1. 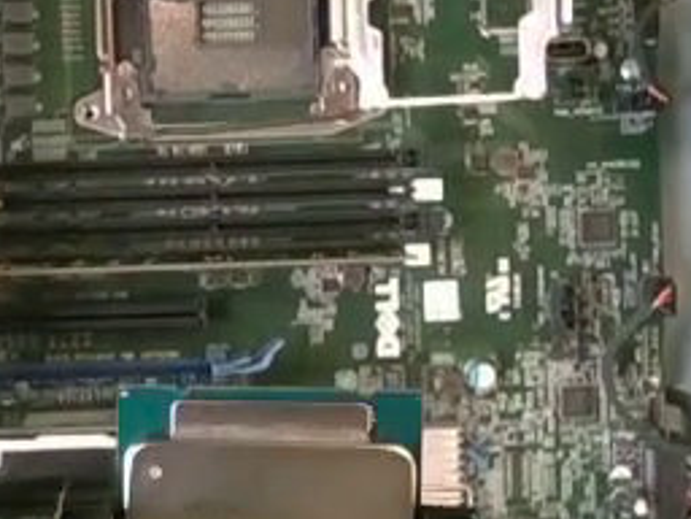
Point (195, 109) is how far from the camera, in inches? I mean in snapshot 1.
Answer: 13.7
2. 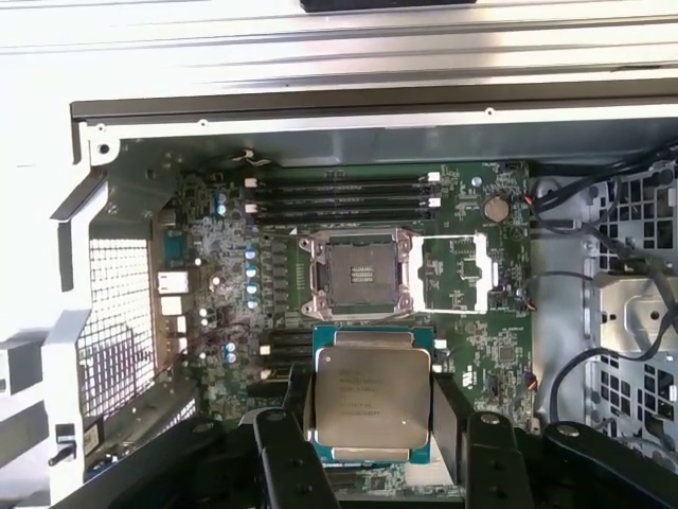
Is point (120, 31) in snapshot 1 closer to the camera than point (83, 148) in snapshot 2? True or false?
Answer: False
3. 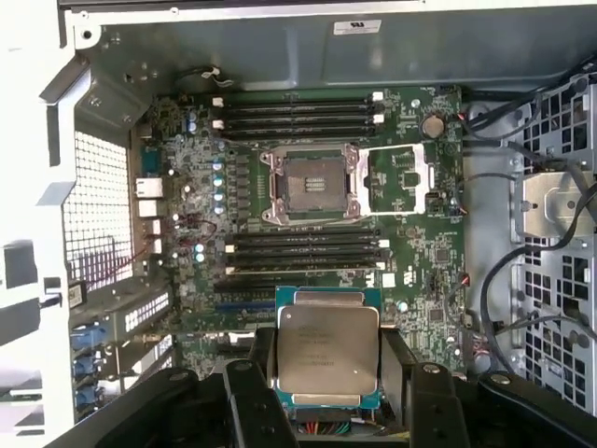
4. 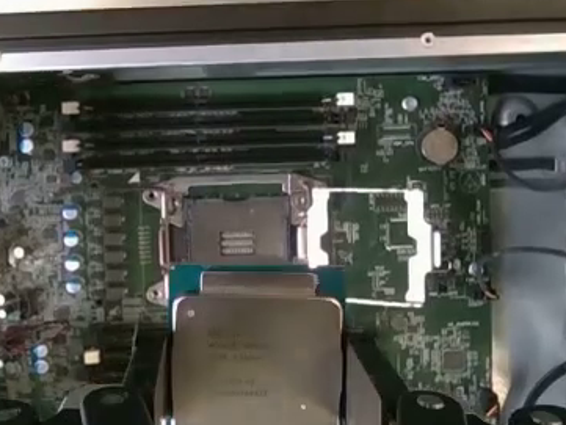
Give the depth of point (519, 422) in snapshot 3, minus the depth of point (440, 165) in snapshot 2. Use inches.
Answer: -9.8
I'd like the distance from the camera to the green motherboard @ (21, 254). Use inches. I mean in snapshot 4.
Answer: 12.8
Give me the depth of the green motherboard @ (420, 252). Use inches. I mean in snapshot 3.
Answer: 14.1
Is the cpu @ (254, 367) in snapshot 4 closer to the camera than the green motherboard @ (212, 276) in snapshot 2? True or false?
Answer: True
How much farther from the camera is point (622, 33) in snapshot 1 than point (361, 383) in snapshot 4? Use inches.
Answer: 8.9
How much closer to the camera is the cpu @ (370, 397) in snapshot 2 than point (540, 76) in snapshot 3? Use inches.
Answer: 7.3
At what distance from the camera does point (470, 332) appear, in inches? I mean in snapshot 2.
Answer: 14.0
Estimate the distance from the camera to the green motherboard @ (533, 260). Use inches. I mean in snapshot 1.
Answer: 14.6
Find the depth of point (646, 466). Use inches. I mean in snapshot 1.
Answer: 15.0
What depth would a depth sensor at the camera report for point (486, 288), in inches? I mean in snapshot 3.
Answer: 14.4
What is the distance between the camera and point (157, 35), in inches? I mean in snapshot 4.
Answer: 7.4
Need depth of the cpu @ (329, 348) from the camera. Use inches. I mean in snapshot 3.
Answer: 6.2
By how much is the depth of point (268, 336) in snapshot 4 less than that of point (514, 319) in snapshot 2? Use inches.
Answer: 7.7
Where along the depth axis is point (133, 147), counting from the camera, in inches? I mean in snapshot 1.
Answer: 13.7
